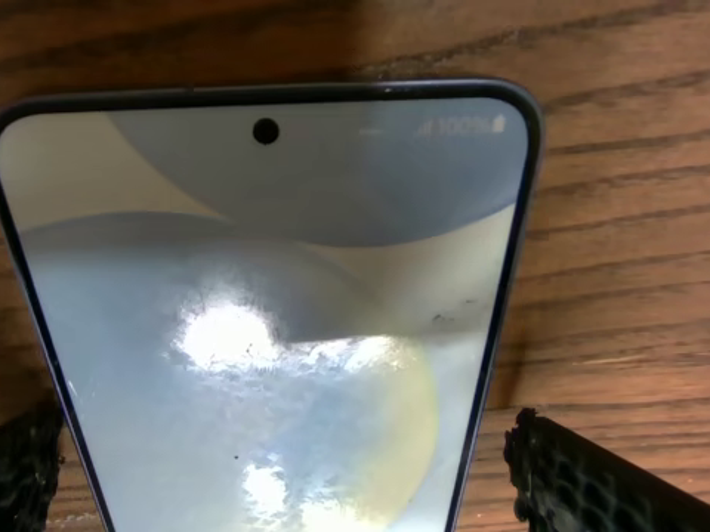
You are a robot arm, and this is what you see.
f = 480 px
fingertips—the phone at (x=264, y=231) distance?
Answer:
I estimate 4.5 cm.
